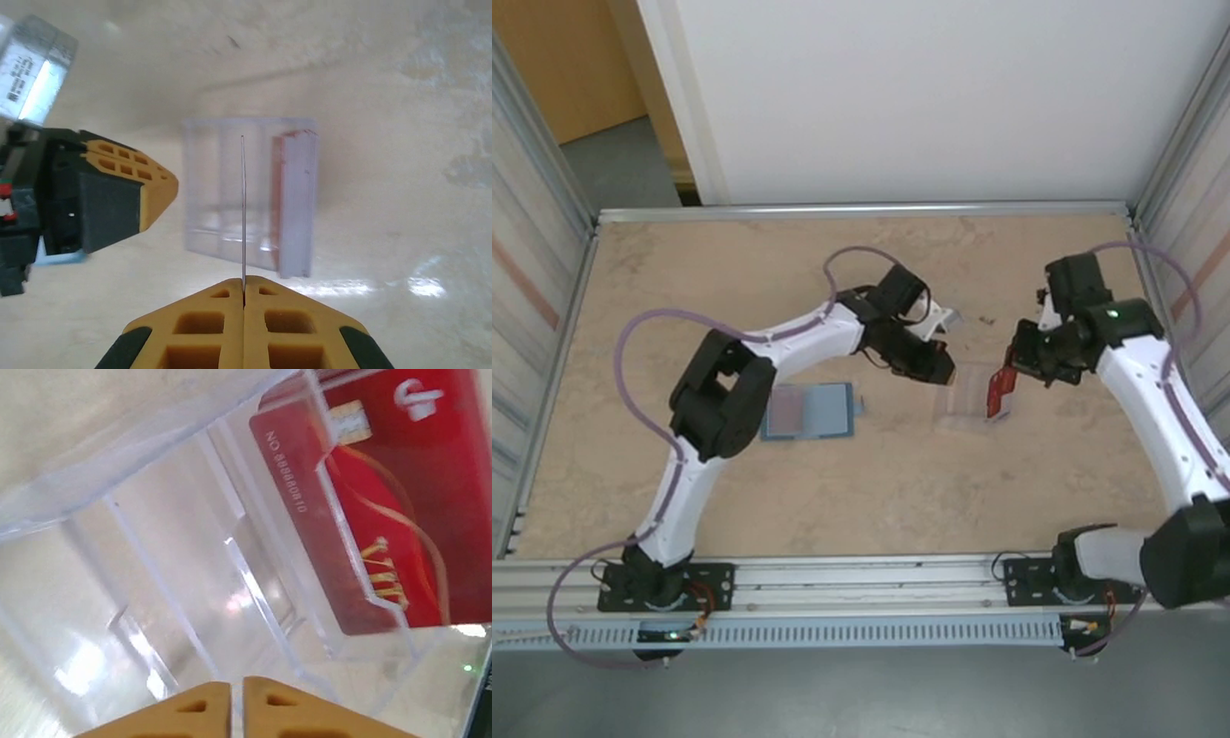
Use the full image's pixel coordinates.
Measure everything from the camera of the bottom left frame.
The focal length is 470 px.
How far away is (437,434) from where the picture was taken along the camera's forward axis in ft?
0.383

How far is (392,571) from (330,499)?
30 mm

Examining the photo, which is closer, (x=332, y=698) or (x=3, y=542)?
(x=3, y=542)

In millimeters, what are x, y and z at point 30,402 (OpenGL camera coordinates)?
(-57, 40, -120)

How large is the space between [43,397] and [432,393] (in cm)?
10.0

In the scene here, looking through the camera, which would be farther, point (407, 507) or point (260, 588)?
point (260, 588)

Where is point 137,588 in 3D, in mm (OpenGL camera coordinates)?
(-34, -11, -147)

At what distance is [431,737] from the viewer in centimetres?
29.8

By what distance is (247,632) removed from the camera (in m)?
0.181

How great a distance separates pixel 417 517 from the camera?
0.431 feet

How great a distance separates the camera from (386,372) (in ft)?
0.368

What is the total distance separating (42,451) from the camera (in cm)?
12.4

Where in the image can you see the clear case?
[127,567]

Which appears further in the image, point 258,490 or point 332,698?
point 332,698

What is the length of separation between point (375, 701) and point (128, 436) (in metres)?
0.188

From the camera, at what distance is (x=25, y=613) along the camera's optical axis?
124 mm

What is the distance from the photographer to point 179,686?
0.161 metres

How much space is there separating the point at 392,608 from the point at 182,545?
7.1 cm
